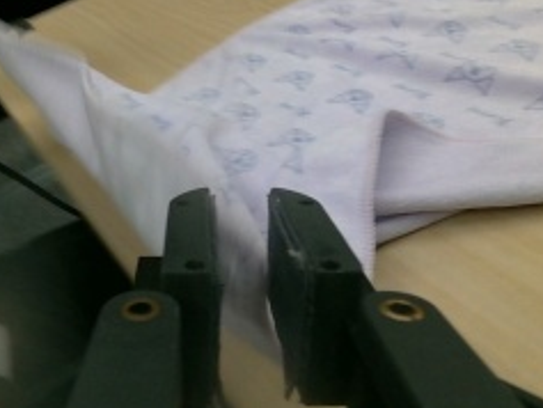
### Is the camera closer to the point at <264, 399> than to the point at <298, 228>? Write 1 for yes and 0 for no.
0

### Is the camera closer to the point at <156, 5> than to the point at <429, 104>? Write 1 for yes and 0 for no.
0

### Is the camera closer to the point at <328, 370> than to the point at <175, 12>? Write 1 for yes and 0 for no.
1

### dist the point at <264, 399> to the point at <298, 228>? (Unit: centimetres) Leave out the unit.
14.9

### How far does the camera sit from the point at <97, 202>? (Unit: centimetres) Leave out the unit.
31.9

